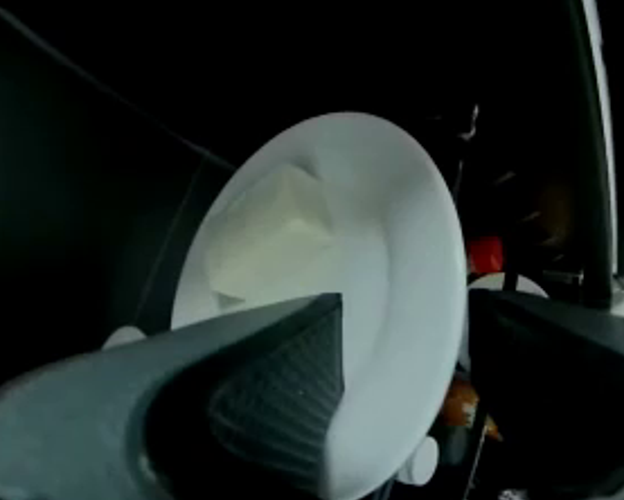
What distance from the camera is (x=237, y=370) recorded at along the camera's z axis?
63mm

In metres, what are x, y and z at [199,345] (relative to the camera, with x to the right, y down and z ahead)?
(-0.020, 0.017, 0.064)

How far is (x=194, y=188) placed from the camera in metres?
0.287

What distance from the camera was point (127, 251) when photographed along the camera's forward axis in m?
0.264

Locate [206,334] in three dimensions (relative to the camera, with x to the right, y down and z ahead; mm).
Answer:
(-20, 16, 69)

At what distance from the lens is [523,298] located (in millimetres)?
75

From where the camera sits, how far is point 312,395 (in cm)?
9.4

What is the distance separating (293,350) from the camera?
80 mm

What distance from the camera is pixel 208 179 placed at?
0.960 feet

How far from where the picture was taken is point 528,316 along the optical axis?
67mm

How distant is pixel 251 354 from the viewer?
6.7 cm

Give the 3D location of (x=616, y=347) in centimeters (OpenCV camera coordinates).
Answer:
(4.7, 2.0, 4.4)
